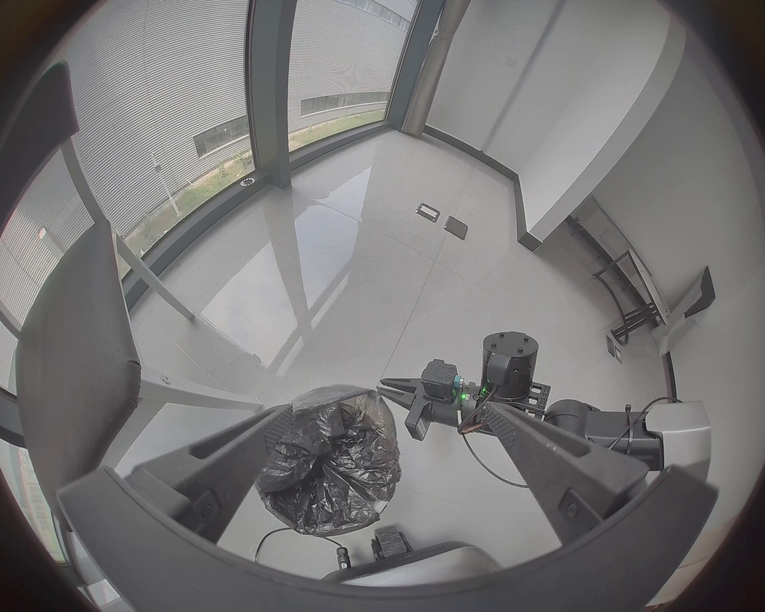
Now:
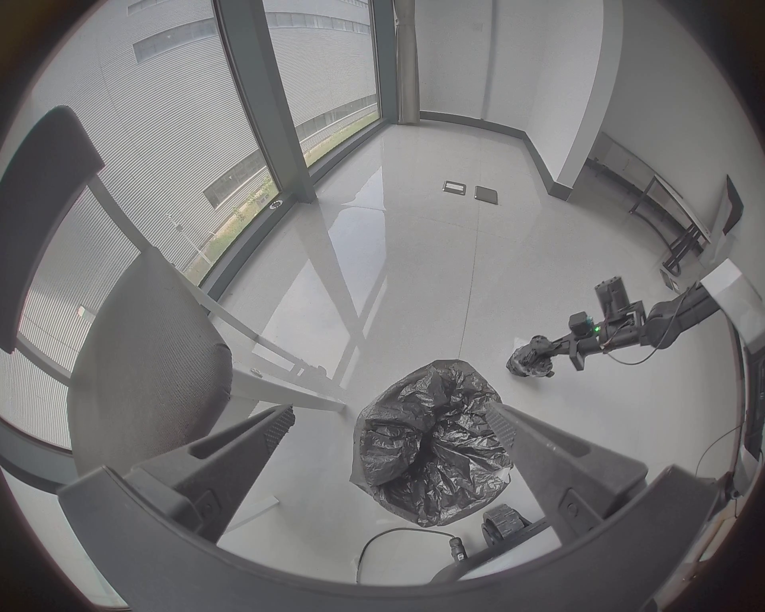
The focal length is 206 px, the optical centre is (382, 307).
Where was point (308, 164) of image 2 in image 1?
[293, 148]
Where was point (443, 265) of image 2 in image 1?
[390, 288]
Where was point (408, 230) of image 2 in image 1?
[367, 244]
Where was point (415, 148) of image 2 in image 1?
[406, 160]
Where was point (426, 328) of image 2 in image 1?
[355, 347]
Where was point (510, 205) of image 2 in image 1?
[476, 243]
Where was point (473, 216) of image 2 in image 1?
[436, 246]
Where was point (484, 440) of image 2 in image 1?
[366, 473]
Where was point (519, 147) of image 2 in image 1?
[508, 188]
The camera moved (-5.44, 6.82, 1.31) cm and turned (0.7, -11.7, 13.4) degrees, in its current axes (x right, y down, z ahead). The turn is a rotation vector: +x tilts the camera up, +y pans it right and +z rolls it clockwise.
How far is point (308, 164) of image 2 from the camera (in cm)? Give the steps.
Same point in image 1: (293, 148)
Lens distortion: too large to triangulate
Depth ≈ 101.8 cm
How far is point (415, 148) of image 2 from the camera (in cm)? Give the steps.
Same point in image 1: (406, 160)
Lens distortion: too large to triangulate
Depth ≈ 124.6 cm
